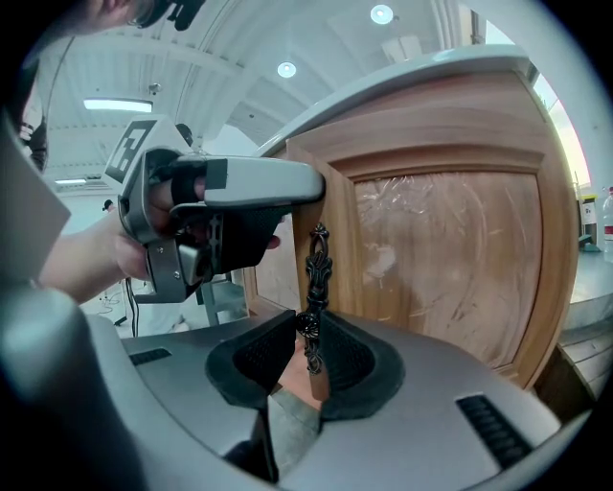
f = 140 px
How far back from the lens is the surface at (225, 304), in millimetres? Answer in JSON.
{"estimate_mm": 816}
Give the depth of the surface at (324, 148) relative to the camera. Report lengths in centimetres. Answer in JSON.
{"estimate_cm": 11.3}
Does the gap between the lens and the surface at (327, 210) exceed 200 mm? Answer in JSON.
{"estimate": false}
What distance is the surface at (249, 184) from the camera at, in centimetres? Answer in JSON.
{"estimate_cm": 8.2}
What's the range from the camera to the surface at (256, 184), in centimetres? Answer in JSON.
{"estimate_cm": 8.3}
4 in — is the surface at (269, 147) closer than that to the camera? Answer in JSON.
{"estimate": false}
